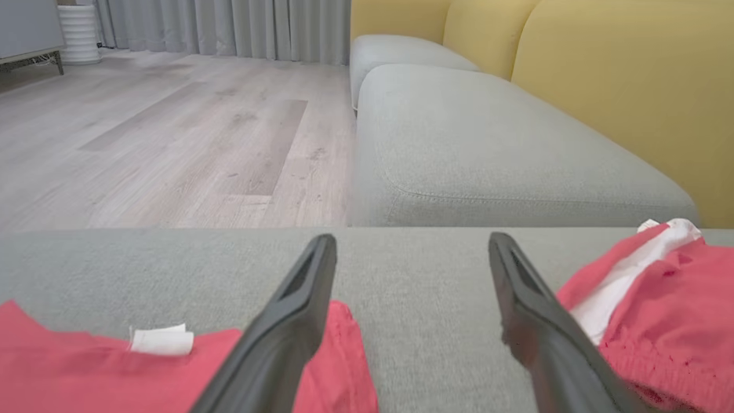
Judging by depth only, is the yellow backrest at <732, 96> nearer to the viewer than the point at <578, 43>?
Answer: yes
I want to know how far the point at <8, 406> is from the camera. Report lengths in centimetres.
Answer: I'd estimate 17 centimetres.
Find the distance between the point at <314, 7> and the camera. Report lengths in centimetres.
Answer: About 319 centimetres from the camera.
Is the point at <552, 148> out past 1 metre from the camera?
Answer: no
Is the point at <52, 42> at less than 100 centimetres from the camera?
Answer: no
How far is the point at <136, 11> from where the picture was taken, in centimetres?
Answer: Looks like 314 centimetres.
